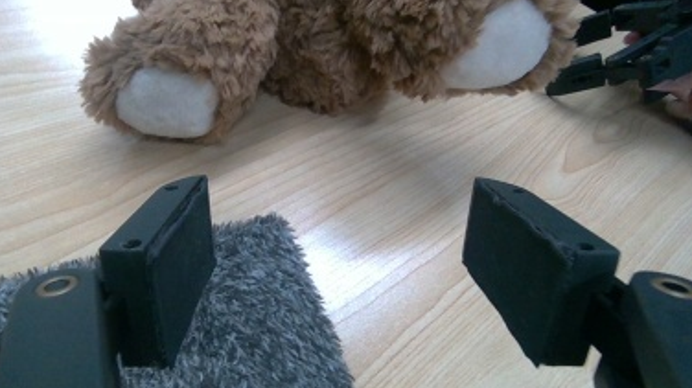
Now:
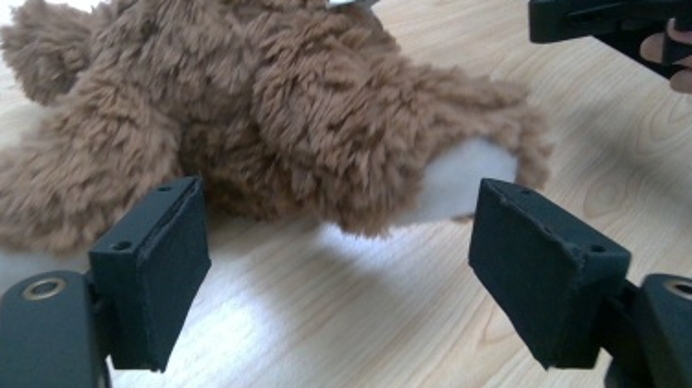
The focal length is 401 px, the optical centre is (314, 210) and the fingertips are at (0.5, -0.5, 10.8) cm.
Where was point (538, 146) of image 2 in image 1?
[567, 18]
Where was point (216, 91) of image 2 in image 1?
out of view
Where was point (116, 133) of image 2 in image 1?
out of view
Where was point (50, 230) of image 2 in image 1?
[194, 55]
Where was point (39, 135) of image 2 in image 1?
out of view
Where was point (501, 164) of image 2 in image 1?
[538, 27]
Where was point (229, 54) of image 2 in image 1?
out of view
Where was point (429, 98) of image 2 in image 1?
out of view
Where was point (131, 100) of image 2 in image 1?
out of view
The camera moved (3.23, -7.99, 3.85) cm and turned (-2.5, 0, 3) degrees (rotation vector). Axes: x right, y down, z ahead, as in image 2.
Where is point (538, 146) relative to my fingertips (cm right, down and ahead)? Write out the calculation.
Same point in image 1: (567, 18)
Lens distortion: small
Corrected for the turn = (567, 18) rotated by (2.5, 0, -3) degrees = (562, -17)
Shift in y = -17 − 146 = -163 px
Pixels from centre = -17 − 210 = -227 px
Depth = (focal length × move down − pixels from centre × move ahead) / shift = (401 × (-7.99) − (-227) × 3.85) / (-163) = (-3203.99 − (-873.95)) / (-163) = -2330.04 / (-163) = 14.3 cm
Right of the camera = (x − centre x) × depth / focal length = (538 − 314) × 14.3 / 401 = 8.0 cm
Down from the camera = (y − centre y) × depth / focal length = (146 − 210) × 14.3 / 401 = -2.3 cm
From the fingertips = (right, down, depth) − fingertips = (8.0, -2.3, 14.3) − (0.5, -0.5, 10.8) = (7.5, -1.8, 3.5) cm
Is that point where the fingertips would close? no
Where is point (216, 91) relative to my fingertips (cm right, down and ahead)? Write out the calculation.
Same point in image 1: out of view, so can't triangulate
Estimated depth ≈ 15.9 cm
Right of the camera = (x − centre x) × depth / focal length = (216 − 314) × 15.9 / 401 = -3.9 cm
Down from the camera = (y − centre y) × depth / focal length = (91 − 210) × 15.9 / 401 = -4.7 cm
From the fingertips = (right, down, depth) − fingertips = (-3.9, -4.7, 15.9) − (0.5, -0.5, 10.8) = (-4.4, -4.2, 5.1) cm
Is that point where the fingertips would close? no
